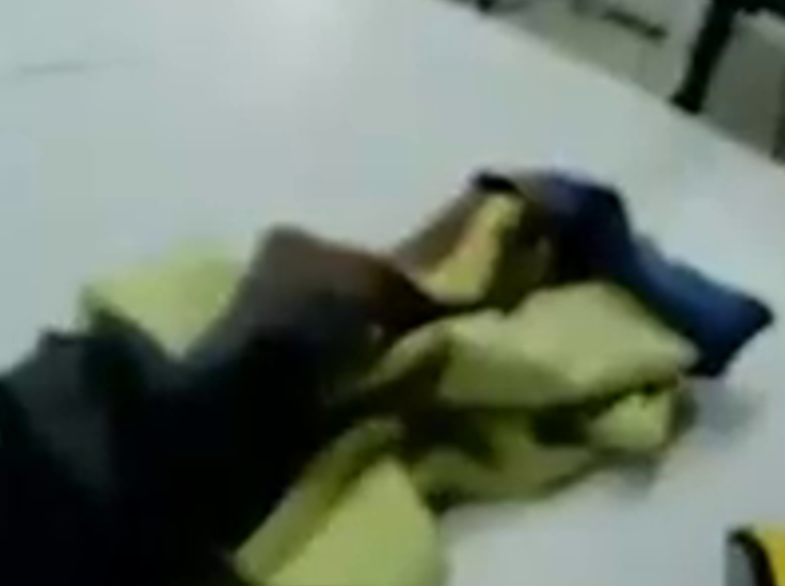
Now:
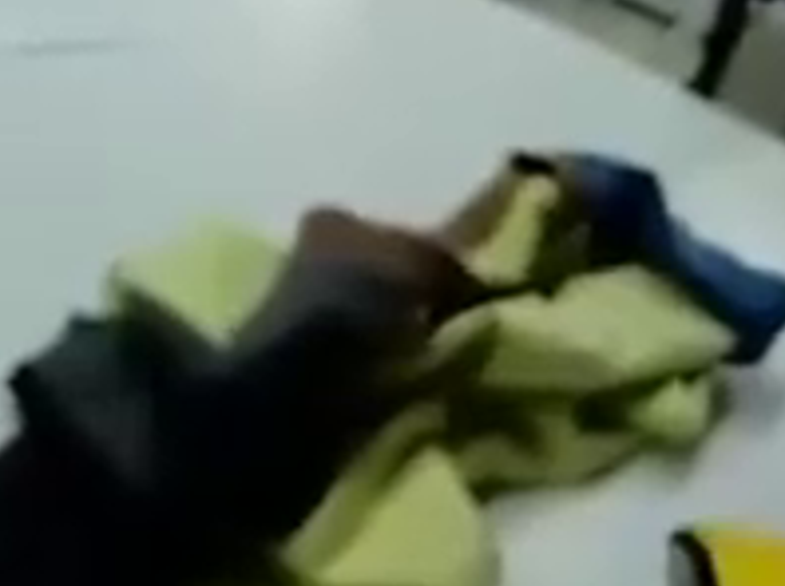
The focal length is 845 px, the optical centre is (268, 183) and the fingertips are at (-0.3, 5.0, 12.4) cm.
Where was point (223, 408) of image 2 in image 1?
[181, 421]
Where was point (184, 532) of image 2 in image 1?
[143, 538]
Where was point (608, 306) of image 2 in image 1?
[566, 323]
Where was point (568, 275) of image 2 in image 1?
[527, 292]
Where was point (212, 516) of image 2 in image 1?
[170, 523]
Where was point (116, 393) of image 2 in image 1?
[82, 406]
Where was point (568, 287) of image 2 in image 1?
[526, 304]
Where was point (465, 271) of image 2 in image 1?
[419, 289]
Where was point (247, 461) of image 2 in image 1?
[204, 471]
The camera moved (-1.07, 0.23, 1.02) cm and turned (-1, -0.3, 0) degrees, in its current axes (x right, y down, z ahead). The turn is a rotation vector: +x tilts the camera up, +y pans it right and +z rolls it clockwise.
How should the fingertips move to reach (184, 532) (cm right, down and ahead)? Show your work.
Same point in image 1: (143, 538)
Lens distortion: too large to triangulate
Depth: about 19.3 cm
Right of the camera: about -2.1 cm
Down from the camera: about 8.5 cm
From the fingertips = (right, down, depth) - fingertips = (-2.1, 8.5, 19.3) - (-0.3, 5.0, 12.4) = (-1.8, 3.5, 6.9) cm
Between the fingers? no
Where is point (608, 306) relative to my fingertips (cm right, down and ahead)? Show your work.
Same point in image 1: (566, 323)
Lens distortion: too large to triangulate
Depth: about 29.7 cm
Right of the camera: about 12.8 cm
Down from the camera: about 4.7 cm
From the fingertips = (right, down, depth) - fingertips = (12.8, 4.7, 29.7) - (-0.3, 5.0, 12.4) = (13.1, -0.3, 17.3) cm
Between the fingers? no
